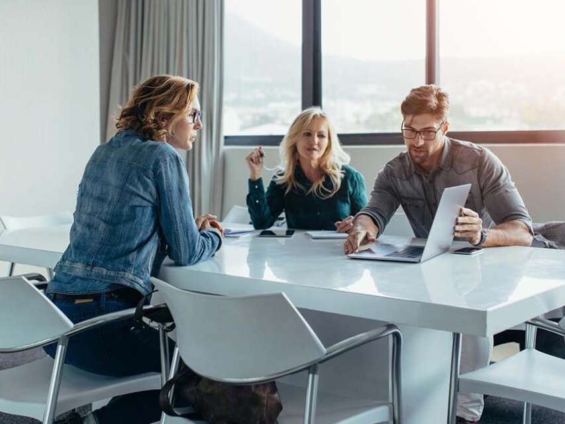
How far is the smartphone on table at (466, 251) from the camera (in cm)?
245.1
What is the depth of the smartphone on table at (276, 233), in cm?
297.9
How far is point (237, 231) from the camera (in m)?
3.188
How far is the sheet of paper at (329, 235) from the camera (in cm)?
288.1
